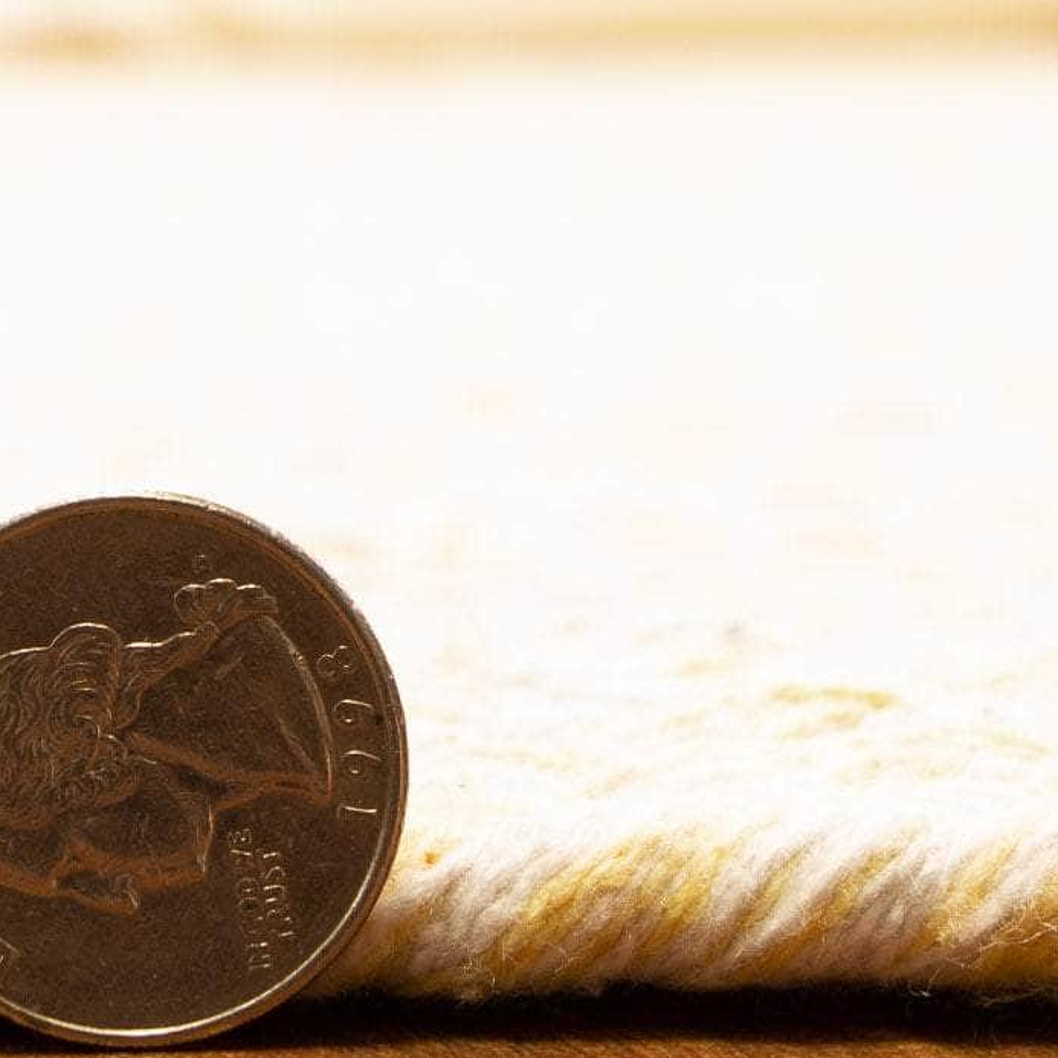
[request] Report the depth value at the coin @ x=129, y=767.
[reply] 25.1 centimeters from the camera.
